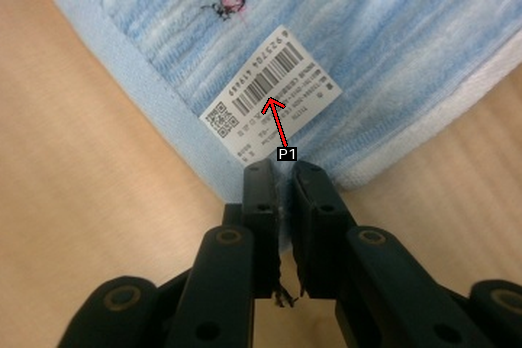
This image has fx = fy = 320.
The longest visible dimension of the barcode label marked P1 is 4 cm.
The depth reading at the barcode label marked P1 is 10 cm.
